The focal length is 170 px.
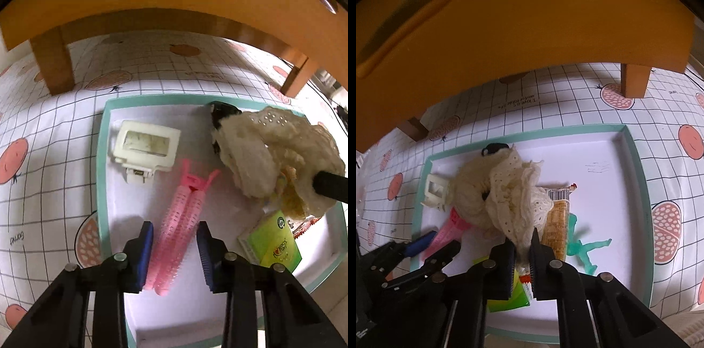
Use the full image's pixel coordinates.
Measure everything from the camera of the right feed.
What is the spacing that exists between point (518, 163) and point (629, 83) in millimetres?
217

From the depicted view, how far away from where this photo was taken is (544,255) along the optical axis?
0.087 m

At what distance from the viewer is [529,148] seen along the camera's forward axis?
21.7 centimetres

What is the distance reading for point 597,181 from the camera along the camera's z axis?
178 millimetres

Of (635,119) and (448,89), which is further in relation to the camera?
(635,119)

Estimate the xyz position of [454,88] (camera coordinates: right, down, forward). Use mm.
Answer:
(-54, -65, 102)

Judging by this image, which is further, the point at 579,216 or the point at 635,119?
the point at 635,119

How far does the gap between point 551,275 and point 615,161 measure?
0.520 feet

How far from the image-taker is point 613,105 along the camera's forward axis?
21.9 cm

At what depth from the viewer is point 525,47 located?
79 millimetres

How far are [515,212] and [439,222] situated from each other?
0.162 m

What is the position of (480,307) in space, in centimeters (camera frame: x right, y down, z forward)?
(-1.9, 5.2, 4.7)

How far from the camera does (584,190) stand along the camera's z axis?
178 millimetres

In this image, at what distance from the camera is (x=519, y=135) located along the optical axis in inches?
7.89

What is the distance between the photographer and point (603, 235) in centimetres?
15.3

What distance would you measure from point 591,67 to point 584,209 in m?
0.284

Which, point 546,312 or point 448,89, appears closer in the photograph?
point 448,89
